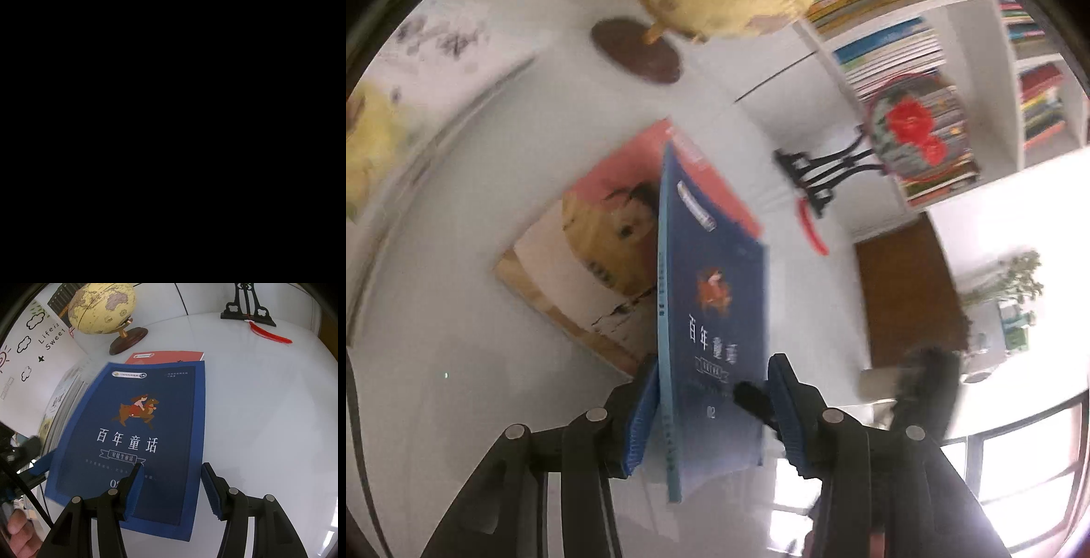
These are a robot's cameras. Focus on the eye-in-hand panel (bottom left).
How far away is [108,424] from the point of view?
146 millimetres

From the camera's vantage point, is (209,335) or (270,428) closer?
(270,428)

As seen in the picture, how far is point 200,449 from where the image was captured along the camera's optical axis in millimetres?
124

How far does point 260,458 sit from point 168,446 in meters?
0.096

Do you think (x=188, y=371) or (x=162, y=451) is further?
(x=188, y=371)

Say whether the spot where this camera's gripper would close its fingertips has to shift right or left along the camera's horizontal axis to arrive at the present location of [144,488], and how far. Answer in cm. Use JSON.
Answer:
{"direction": "left", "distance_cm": 2.6}

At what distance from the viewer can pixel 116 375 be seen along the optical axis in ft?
0.608

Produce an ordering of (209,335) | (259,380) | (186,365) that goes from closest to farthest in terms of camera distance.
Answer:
(259,380) → (186,365) → (209,335)

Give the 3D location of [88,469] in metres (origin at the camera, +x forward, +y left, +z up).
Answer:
(0.121, 0.092, -0.041)

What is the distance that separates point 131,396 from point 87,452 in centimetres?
9.2

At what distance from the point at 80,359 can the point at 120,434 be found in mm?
673

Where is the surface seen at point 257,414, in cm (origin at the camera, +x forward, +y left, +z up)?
(12.2, -9.8, 2.1)

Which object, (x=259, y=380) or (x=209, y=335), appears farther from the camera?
(x=209, y=335)

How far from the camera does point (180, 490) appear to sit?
110 millimetres

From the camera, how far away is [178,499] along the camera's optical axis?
4.19 inches

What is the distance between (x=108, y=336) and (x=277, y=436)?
60.3cm

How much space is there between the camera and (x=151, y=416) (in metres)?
0.147

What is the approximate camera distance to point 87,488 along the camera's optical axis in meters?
0.112

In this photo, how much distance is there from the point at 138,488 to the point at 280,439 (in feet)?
0.482

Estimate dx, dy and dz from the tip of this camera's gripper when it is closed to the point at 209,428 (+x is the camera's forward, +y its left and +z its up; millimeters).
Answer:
(7, -40, 41)

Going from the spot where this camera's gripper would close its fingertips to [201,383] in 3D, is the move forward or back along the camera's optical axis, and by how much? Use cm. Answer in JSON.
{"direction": "forward", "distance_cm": 2.6}

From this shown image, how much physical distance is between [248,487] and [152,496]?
0.302ft

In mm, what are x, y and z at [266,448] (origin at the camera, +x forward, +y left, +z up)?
(107, -98, -16)

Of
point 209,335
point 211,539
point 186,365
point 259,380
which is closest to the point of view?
point 211,539

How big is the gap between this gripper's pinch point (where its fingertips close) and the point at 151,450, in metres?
0.028

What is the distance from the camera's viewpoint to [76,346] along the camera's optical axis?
0.406 m

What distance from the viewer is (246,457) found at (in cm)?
11.2
